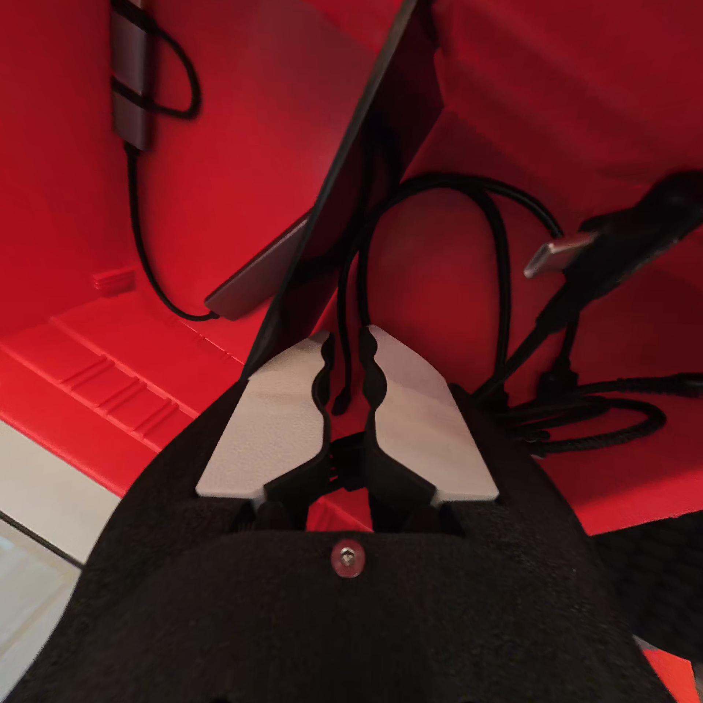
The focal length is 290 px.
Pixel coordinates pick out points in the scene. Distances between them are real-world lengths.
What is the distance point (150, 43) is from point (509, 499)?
204 mm

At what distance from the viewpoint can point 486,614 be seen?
0.143ft

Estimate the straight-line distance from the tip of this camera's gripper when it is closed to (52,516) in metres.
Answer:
2.757

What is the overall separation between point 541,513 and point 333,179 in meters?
0.081

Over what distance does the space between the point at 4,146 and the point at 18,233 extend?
39 mm

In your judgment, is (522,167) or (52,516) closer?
(522,167)

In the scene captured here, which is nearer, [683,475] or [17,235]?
[683,475]

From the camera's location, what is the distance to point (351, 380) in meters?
0.175

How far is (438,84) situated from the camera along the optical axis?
0.078m

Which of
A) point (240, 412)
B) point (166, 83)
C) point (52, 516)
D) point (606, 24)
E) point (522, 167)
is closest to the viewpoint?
point (606, 24)

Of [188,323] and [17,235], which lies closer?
[17,235]

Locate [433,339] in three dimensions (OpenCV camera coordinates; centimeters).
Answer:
(4.2, -0.6, 15.3)

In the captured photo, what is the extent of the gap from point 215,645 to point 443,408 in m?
0.068

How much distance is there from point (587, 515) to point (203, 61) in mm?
240

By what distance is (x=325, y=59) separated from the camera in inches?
4.25

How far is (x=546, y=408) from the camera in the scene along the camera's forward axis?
11.8cm

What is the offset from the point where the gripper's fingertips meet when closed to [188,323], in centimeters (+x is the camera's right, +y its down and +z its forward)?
(-11.7, -1.1, 7.0)

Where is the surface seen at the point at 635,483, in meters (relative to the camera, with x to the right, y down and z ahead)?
(0.101, 0.047, 0.105)

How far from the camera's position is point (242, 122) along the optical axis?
0.129m

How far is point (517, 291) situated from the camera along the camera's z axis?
0.127 m

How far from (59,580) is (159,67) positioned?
2.752 metres

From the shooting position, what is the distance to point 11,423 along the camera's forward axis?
0.145 meters

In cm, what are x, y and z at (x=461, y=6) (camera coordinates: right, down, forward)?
(1.6, -5.0, 4.3)

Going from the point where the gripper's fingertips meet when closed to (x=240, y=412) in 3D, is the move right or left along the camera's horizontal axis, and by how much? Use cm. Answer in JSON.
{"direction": "left", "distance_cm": 3.0}

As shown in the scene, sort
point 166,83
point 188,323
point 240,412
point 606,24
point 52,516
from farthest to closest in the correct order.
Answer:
point 52,516 → point 188,323 → point 166,83 → point 240,412 → point 606,24

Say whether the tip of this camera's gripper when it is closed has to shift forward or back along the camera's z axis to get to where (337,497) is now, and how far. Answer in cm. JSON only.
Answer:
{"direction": "forward", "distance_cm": 4.4}

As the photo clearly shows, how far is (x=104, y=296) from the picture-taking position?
0.198 m
